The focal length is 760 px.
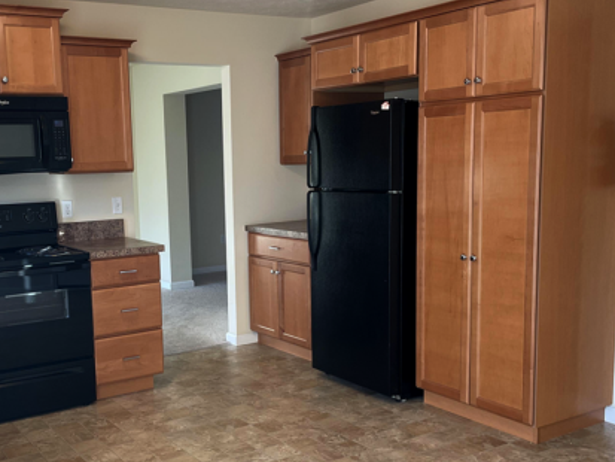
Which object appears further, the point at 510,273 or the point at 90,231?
the point at 90,231

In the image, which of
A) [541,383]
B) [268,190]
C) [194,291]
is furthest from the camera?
[194,291]

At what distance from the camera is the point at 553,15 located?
3.33 m

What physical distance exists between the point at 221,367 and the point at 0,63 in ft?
7.42

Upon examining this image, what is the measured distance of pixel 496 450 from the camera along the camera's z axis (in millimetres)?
3472

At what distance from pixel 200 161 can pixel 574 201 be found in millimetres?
5314

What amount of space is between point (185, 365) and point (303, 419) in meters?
1.26

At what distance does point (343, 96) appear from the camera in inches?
193

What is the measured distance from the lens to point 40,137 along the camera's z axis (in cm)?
400

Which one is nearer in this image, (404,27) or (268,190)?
(404,27)

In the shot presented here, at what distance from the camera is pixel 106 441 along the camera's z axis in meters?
3.52

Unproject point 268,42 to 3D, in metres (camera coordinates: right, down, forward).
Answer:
(-0.27, -1.30, 5.35)

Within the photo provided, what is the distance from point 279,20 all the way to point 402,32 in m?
1.63

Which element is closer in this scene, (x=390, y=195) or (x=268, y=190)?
(x=390, y=195)

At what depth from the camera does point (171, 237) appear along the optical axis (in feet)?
25.2

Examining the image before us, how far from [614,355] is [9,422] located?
3.01 m

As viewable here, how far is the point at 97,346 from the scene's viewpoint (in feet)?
13.3

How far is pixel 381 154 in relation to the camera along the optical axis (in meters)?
4.00

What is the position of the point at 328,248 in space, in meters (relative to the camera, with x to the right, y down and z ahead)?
(0.12, 0.10, 4.41)

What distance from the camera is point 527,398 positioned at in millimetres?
3524

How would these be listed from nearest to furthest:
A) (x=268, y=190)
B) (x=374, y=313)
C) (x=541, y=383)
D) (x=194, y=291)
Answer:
(x=541, y=383) → (x=374, y=313) → (x=268, y=190) → (x=194, y=291)

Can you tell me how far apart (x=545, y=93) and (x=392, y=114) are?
0.82 meters

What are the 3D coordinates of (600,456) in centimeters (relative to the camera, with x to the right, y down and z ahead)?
(126, 98, 341)
